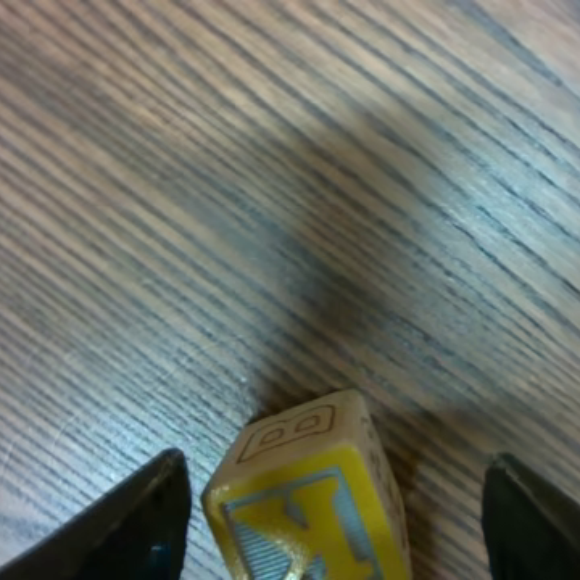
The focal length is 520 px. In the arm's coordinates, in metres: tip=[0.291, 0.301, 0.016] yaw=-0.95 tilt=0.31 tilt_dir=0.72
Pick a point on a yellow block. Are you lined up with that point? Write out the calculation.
Yellow block: pixel (308, 508)
Going straight down, the gripper lands at: (333, 480)
Offset right in the picture ~ -0.004 m
Offset up in the picture ~ -0.002 m
Picture right, in the arm's axes = (cos(yaw), sin(yaw)) = (cos(-0.95), sin(-0.95)) = (0.582, -0.813)
Picture up, in the arm's axes = (-sin(yaw), cos(yaw)) = (0.813, 0.582)
Move = offset right * picture right + offset up * picture up = -0.004 * (0.582, -0.813) + (-0.002) * (0.813, 0.582) = (-0.004, 0.002) m
Goal = tip + move = (0.291, 0.301) + (-0.004, 0.002) = (0.287, 0.303) m
Distance to move = sqrt((-0.004)**2 + 0.002**2) = 0.004 m
Lined up (within 0.02 m)? 0.004 < 0.02, so yes
